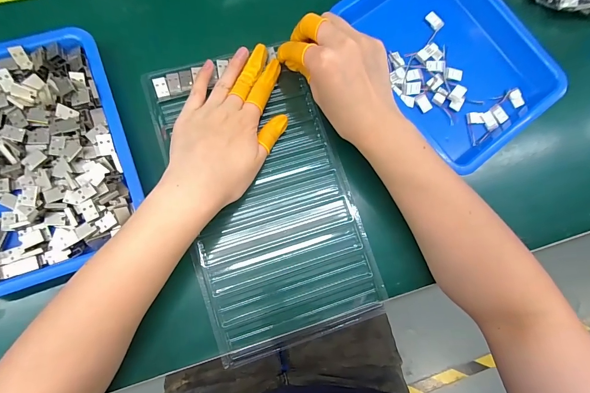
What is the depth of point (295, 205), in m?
0.30
